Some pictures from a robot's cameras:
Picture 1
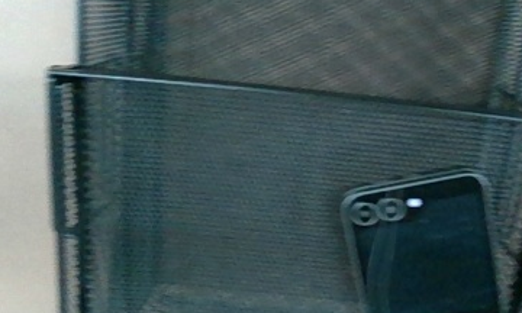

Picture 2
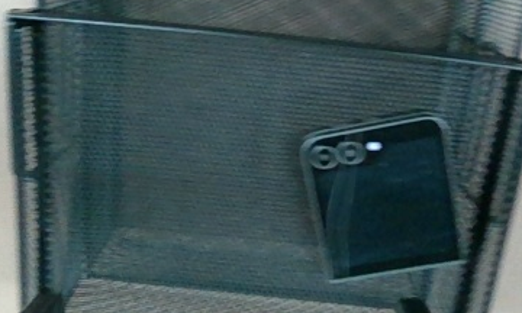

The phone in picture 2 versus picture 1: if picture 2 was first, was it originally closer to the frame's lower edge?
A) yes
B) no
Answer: B)
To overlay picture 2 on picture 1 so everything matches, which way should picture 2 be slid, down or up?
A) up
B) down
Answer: B)
